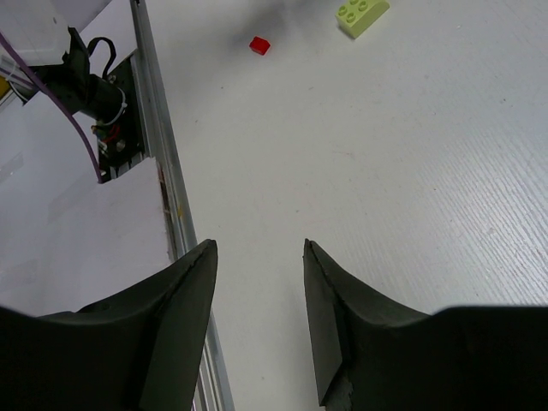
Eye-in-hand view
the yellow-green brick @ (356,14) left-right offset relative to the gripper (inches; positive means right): +3.6
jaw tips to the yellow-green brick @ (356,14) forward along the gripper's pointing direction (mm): 304
